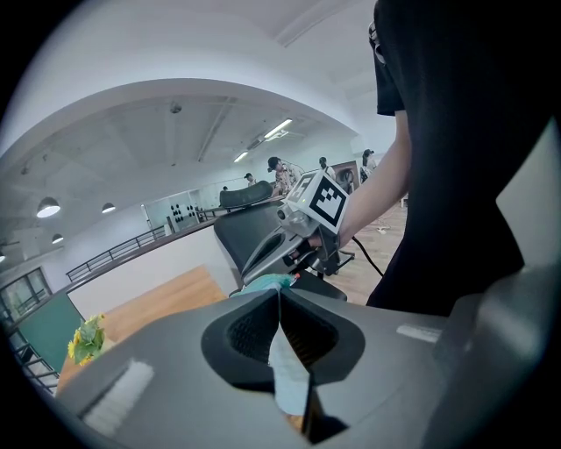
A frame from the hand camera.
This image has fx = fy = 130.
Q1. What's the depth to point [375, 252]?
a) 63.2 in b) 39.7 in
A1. a

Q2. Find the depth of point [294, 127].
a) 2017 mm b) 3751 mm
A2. b

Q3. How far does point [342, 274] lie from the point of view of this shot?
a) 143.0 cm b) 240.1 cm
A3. a

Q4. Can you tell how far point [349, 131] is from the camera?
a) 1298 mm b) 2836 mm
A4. b

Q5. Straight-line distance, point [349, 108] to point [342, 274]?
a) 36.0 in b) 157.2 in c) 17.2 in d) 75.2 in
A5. b

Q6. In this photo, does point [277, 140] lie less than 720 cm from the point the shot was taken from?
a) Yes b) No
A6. a

